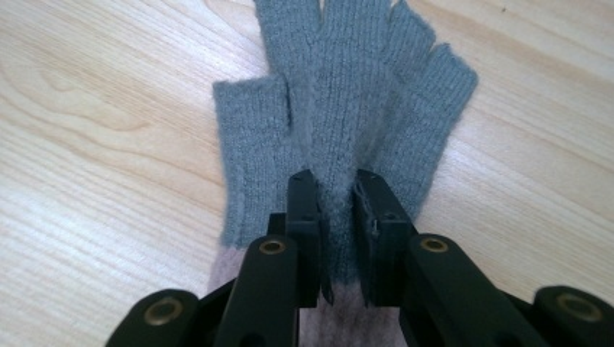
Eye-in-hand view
Camera-to-surface at x=458, y=187 range? Measure in cm. Round it. Answer in JSON.
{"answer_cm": 13}
Along the viewing direction, how far away is the surface at x=18, y=285? Measure in cm. Round it. Answer in JSON.
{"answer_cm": 12}
Let me check the distance from the surface at x=367, y=166 to the surface at x=595, y=71. Measure in cm. Round it. Answer in JSON.
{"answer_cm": 12}
From the surface at x=517, y=96, how far is the surface at x=73, y=130? Measure in cm. Round it. Answer in JSON.
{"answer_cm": 19}
